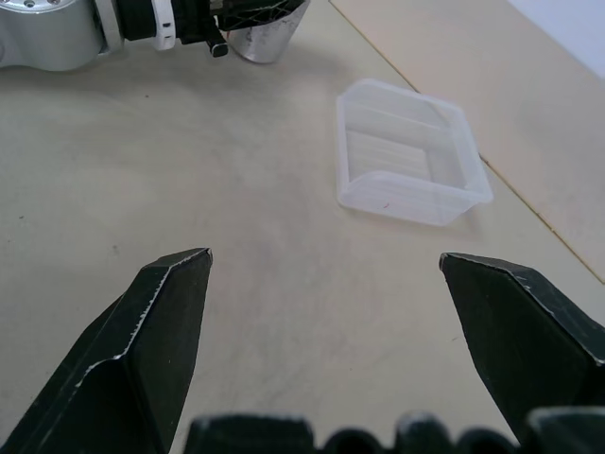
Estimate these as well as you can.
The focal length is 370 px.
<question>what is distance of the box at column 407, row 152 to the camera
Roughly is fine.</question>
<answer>~0.34 m</answer>
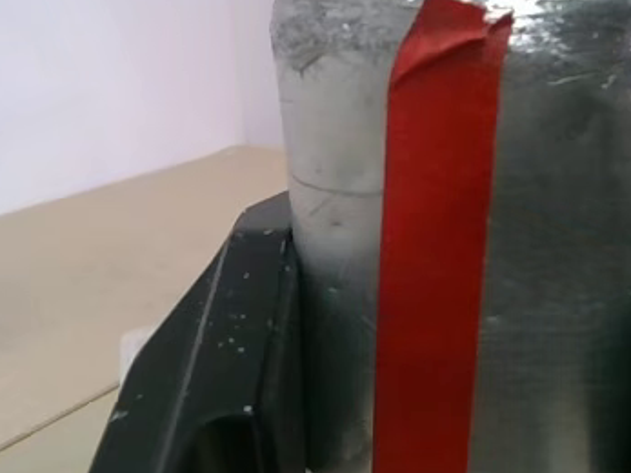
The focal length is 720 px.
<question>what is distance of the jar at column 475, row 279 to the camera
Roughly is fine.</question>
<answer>~0.06 m</answer>
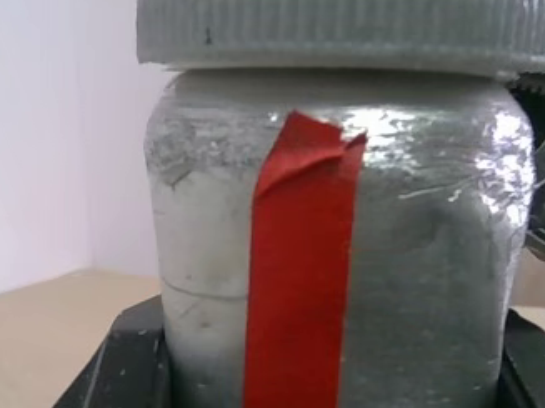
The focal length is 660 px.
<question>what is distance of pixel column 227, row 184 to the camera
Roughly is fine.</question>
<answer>~0.06 m</answer>
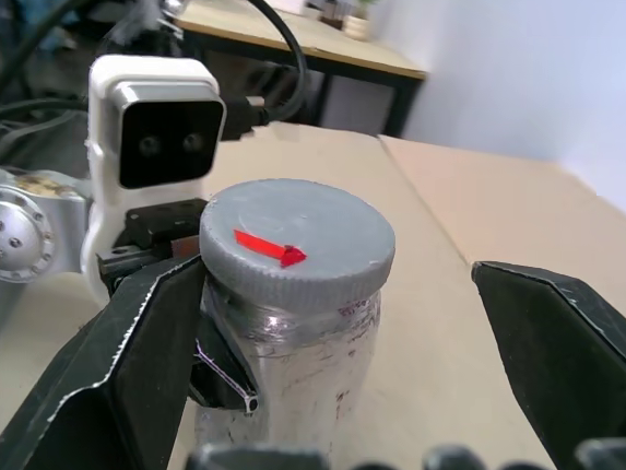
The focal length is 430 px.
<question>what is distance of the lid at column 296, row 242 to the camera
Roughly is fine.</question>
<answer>~0.10 m</answer>
